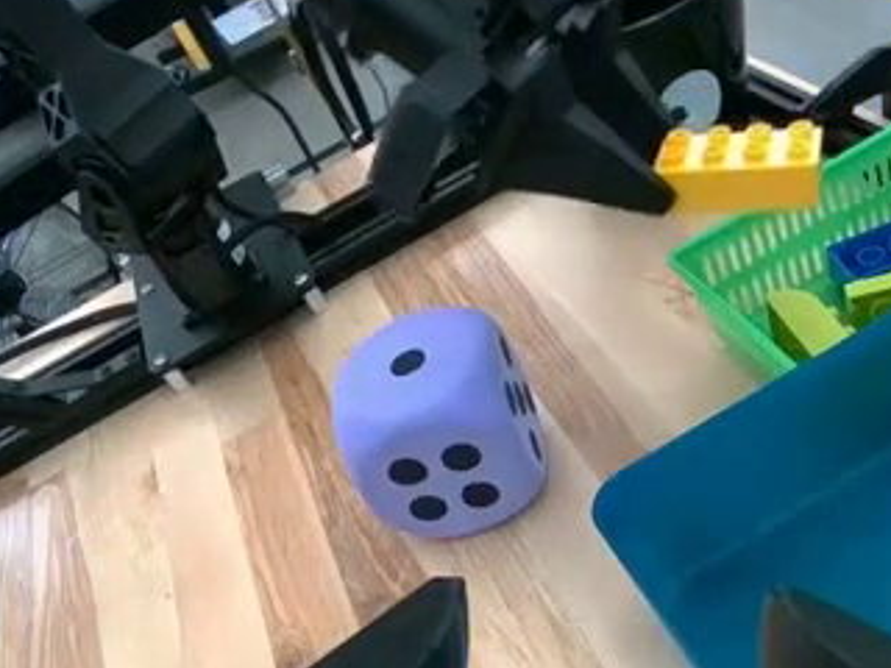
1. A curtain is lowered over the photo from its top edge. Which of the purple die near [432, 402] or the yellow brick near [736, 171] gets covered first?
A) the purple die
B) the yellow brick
B)
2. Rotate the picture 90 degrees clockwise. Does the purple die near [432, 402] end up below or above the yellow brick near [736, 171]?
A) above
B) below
A)
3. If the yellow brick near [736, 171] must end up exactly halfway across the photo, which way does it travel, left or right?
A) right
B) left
B)
